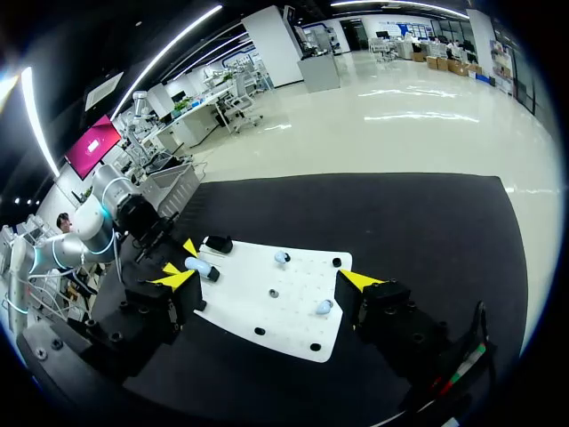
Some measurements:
<question>distance from camera to point column 347, row 108?</question>
<answer>About 7.4 ft from the camera.</answer>
<question>Point column 310, row 87 is how far from point column 289, row 53?</question>
<answer>The distance is about 4.5 ft.</answer>
<question>Tell me: point column 236, row 279 or point column 310, row 87, which is nearer the camera?</question>
<answer>That's point column 236, row 279.</answer>
<question>Tell me the distance from the camera to point column 289, row 53.</question>
<answer>It's about 11.4 ft away.</answer>
<question>In three-dimensional space, how far apart are point column 236, row 279 and point column 337, row 339?</question>
<answer>0.6 ft or so.</answer>
<question>How far back from the lens is point column 253, row 85?</question>
<answer>Estimated at 13.5 ft.</answer>
